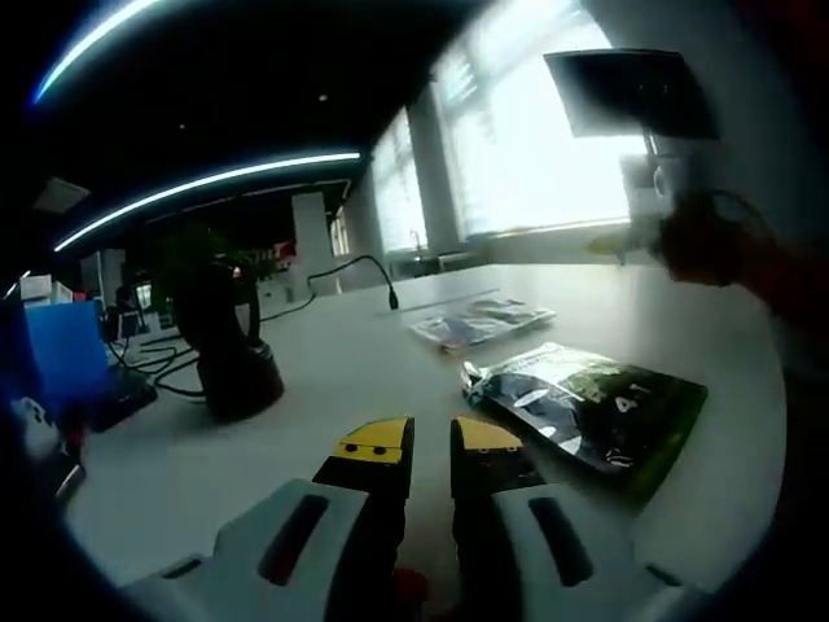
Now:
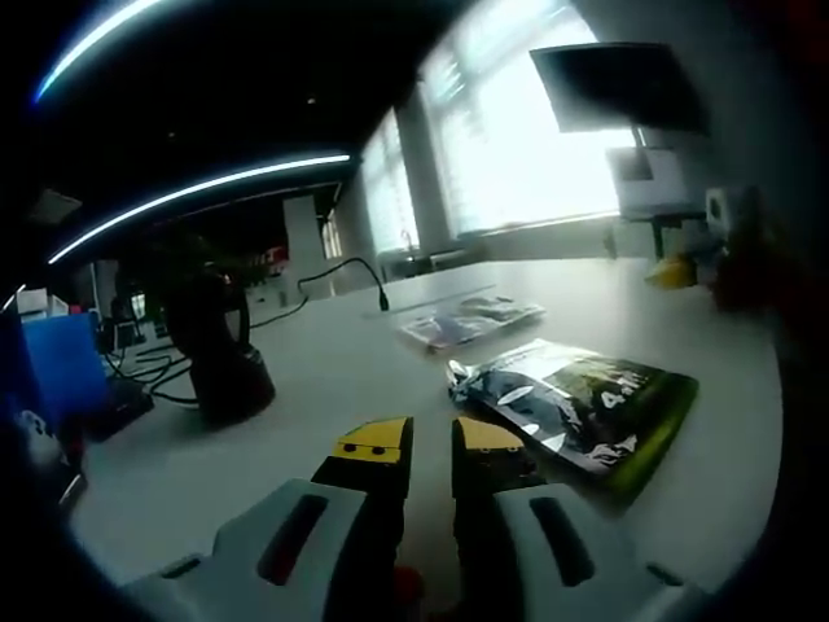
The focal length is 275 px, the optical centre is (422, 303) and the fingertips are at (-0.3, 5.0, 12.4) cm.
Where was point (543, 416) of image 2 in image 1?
[557, 418]
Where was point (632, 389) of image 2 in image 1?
[645, 395]
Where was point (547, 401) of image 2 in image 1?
[561, 404]
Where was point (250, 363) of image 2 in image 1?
[260, 358]
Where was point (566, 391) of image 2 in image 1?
[581, 396]
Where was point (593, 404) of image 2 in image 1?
[607, 409]
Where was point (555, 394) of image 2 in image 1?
[569, 398]
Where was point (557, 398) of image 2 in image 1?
[571, 402]
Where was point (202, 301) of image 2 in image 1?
[213, 293]
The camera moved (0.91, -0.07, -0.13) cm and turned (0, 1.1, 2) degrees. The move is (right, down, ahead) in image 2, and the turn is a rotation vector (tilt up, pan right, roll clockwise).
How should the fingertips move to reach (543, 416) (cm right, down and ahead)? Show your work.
In image 1: (557, 418)
Lens distortion: too large to triangulate
Estimated depth: about 14.1 cm
Right of the camera: about 7.1 cm
Down from the camera: about 6.6 cm
Offset = (right, down, depth) - fingertips = (7.1, 6.6, 14.1) - (-0.3, 5.0, 12.4) = (7.4, 1.6, 1.7) cm
Between the fingers? no
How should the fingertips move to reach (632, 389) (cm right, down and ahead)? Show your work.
In image 1: (645, 395)
Lens distortion: too large to triangulate
Estimated depth: about 13.0 cm
Right of the camera: about 13.4 cm
Down from the camera: about 5.5 cm
Offset = (right, down, depth) - fingertips = (13.4, 5.5, 13.0) - (-0.3, 5.0, 12.4) = (13.7, 0.5, 0.6) cm
Between the fingers? no
